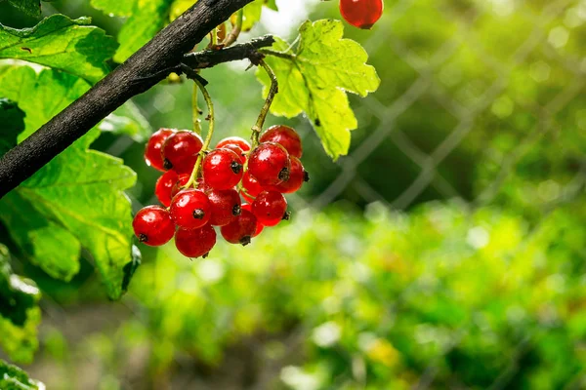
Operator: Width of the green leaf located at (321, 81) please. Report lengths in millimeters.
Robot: 35 millimeters
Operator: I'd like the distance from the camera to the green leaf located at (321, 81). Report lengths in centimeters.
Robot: 24.6 centimeters
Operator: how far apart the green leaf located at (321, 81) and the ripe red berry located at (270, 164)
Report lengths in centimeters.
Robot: 3.6 centimeters
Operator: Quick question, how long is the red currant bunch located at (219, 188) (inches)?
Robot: 1.6 inches
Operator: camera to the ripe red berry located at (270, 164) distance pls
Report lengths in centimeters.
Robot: 22.0 centimeters
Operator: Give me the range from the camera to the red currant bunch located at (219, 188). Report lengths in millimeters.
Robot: 225 millimeters
